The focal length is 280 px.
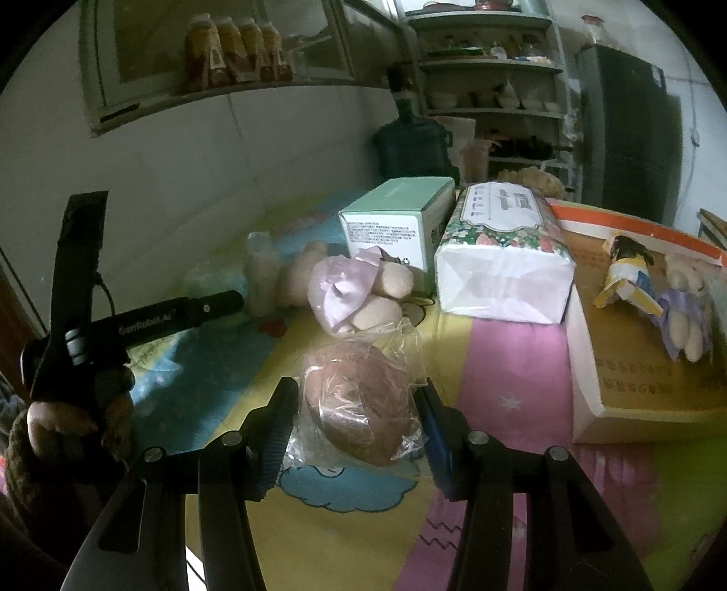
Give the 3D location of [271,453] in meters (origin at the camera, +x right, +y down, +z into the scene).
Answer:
(-0.027, 0.044, 0.076)

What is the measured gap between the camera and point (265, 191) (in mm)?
488

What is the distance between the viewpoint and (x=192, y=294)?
19.6 centimetres

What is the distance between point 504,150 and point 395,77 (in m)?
1.142

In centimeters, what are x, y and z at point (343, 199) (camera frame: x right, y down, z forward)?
(-2.5, -18.5, 44.3)

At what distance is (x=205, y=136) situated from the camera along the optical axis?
33.8 centimetres

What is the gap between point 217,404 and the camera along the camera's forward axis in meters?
0.165

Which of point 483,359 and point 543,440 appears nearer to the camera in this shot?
point 543,440

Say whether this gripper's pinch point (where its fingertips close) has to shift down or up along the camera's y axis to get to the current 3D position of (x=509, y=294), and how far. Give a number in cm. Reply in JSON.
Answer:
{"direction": "up", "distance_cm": 4.6}

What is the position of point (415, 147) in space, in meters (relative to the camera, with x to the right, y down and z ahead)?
(0.195, -0.548, 0.818)

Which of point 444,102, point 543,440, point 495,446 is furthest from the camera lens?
point 444,102

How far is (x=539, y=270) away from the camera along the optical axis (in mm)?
131

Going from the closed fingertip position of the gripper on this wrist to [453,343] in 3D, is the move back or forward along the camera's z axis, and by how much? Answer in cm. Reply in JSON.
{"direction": "forward", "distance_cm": 3.4}

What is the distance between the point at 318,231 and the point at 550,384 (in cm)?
31.3

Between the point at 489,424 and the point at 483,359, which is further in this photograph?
the point at 483,359

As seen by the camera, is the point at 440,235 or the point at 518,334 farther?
the point at 440,235

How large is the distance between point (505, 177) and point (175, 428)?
1472mm

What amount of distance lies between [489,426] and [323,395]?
8.2 cm

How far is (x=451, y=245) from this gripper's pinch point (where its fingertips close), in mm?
91

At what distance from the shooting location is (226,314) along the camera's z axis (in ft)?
0.639

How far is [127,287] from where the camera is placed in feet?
0.907

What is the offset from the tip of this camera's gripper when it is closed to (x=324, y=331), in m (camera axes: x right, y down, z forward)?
(-0.025, -0.022, 0.069)

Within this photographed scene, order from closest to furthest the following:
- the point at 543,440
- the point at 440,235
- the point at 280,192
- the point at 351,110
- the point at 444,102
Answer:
the point at 543,440, the point at 440,235, the point at 280,192, the point at 351,110, the point at 444,102

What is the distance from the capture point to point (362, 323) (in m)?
0.171

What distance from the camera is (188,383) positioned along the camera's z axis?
0.608ft

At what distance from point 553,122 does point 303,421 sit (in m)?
2.267

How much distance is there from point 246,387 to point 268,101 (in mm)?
557
